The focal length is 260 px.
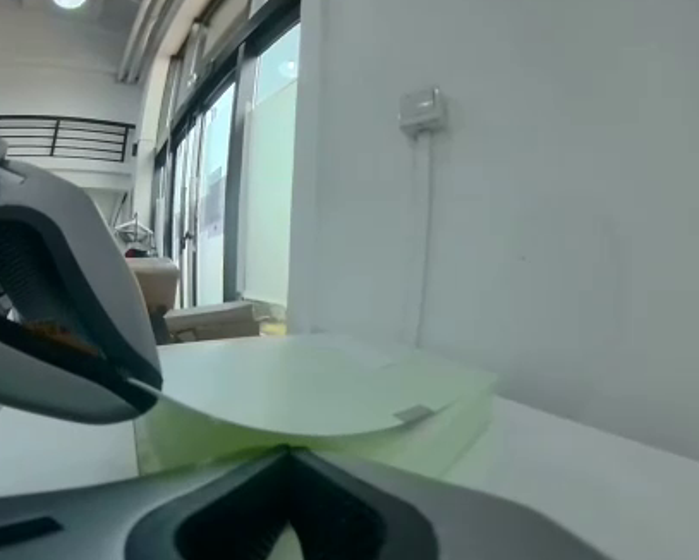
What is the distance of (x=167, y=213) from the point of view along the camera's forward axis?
2.502m

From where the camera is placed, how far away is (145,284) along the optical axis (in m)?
0.626

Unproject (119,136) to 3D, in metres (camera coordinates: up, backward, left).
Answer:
(2.888, -3.389, 4.042)

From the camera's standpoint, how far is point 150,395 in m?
0.058

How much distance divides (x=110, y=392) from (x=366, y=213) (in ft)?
1.855

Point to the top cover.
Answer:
[308,395]

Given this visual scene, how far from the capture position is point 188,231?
2.012 metres

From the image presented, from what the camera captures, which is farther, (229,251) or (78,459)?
(229,251)

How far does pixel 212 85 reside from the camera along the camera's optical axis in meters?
1.818

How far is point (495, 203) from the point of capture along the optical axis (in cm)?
41.9

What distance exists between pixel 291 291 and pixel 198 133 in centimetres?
228.3

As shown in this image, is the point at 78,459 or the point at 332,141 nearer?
the point at 78,459

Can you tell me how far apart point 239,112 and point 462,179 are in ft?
5.478

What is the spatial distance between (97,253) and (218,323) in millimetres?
656

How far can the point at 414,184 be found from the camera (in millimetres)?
509

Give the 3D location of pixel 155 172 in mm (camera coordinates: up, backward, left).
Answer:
(1733, -3109, 2795)

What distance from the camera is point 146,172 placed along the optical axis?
119.12 inches

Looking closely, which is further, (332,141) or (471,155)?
(332,141)
